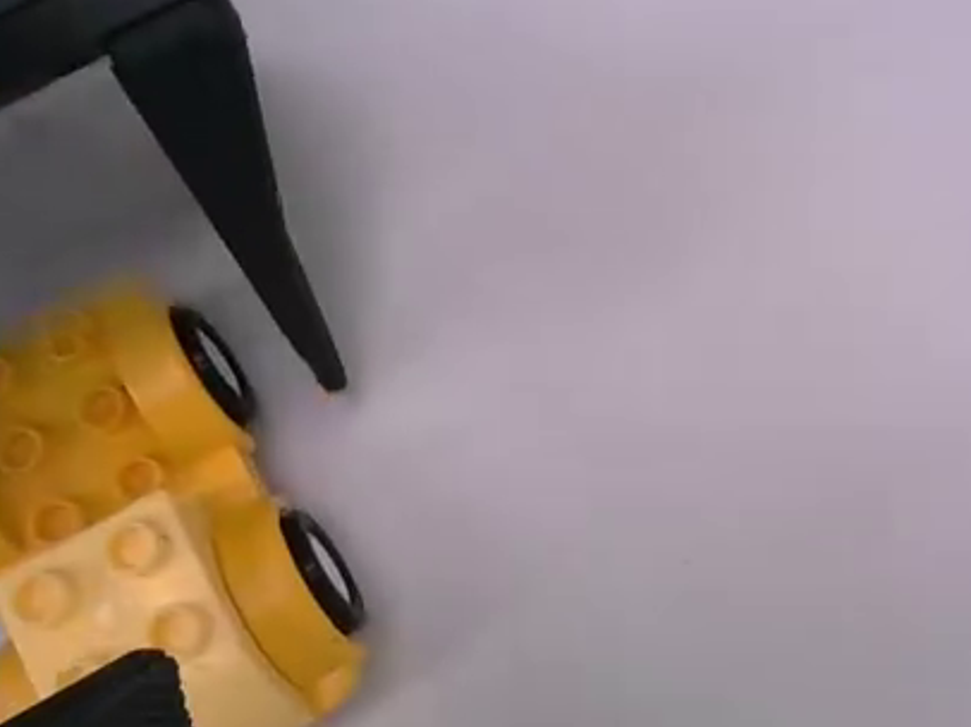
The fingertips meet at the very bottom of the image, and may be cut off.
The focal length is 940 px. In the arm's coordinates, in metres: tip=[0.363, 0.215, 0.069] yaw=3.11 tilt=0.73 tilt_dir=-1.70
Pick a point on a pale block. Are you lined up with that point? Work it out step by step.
Pale block: at (147, 608)
Where the gripper would land if lowered straight down: (594, 658)
Error right in the picture ≈ -0.076 m
Error up in the picture ≈ 0.010 m
Picture right, in the arm's axes = (cos(yaw), sin(yaw)) = (cos(3.11), sin(3.11)) = (-1.000, 0.032)
Picture up, in the arm's axes = (-sin(yaw), cos(yaw)) = (-0.032, -1.000)
Move = error right × picture right + error up × picture up = -0.076 × (-1.000, 0.032) + 0.010 × (-0.032, -1.000) = (0.076, -0.012) m
Target = tip + move = (0.363, 0.215) + (0.076, -0.012) = (0.439, 0.203) m
Length of the move = √(0.076² + (-0.012)²) = 0.077 m
Lined up (within 0.02 m)? 0.077 ≥ 0.02, so no
